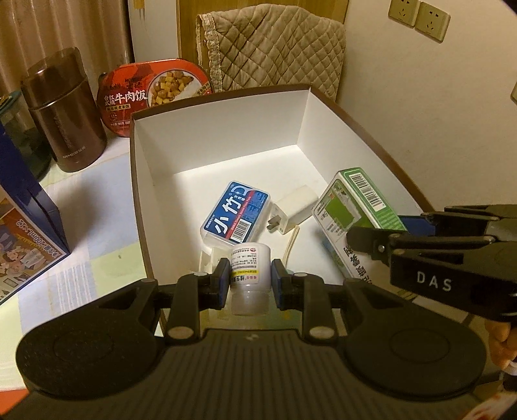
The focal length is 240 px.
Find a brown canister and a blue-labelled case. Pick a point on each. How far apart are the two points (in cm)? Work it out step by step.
Brown canister: pixel (63, 109), depth ≈ 25.4 cm
Blue-labelled case: pixel (235, 216), depth ≈ 26.5 cm
Difference across the image ≈ 30.3 cm
Depth difference = 26.5 − 25.4 = 1.1 cm
Total distance = √(difference across the image² + depth difference²) = √(30.3² + 1.1²) = 30.3 cm
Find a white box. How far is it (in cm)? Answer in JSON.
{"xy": [219, 142], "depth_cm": 32.2}
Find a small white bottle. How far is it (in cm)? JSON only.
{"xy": [249, 269], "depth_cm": 13.8}
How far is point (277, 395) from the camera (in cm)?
3.9
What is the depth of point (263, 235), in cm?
28.9
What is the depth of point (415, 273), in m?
0.089
